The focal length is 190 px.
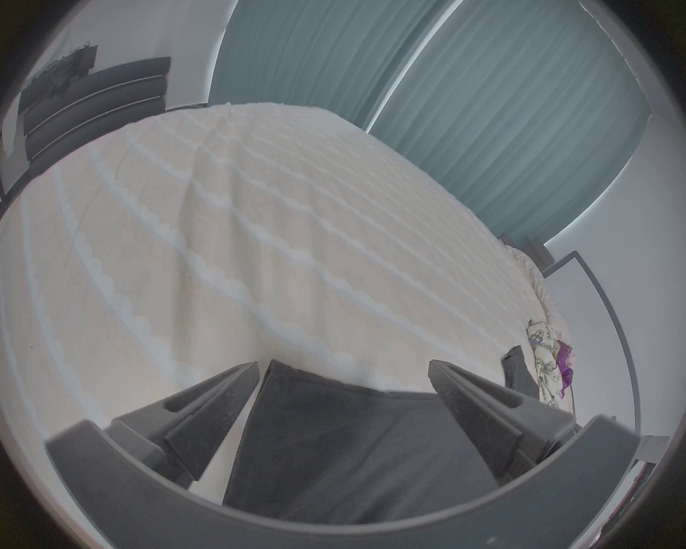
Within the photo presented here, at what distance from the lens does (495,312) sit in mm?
373

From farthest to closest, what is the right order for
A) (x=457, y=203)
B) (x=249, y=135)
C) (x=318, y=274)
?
1. (x=457, y=203)
2. (x=249, y=135)
3. (x=318, y=274)

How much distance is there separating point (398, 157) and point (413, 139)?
1.587 feet

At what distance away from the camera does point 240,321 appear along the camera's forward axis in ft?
0.44

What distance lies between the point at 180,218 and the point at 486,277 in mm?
672

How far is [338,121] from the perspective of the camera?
0.75 metres

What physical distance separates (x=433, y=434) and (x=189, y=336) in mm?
237

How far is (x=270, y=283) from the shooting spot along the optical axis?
0.17 meters

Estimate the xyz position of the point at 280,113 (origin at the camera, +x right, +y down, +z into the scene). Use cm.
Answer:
(-20.9, -54.4, 48.6)

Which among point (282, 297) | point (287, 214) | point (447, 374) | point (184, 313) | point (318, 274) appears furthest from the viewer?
point (287, 214)

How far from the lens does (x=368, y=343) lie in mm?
180

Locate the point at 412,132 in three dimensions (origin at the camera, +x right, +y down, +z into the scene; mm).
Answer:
(482, -980, 1033)

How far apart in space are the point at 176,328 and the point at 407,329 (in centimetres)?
23.2

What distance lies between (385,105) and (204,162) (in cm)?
132.4

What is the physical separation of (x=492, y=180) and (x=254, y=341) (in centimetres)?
167.7

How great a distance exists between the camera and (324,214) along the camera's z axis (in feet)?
0.86

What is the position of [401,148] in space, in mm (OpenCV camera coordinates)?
(420, -900, 1137)

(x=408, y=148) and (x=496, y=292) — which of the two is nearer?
(x=496, y=292)

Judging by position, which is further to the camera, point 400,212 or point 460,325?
point 400,212

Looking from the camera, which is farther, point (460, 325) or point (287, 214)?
point (460, 325)

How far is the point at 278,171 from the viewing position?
0.28m

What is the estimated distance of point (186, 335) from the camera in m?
0.11

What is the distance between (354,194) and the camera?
34.2cm
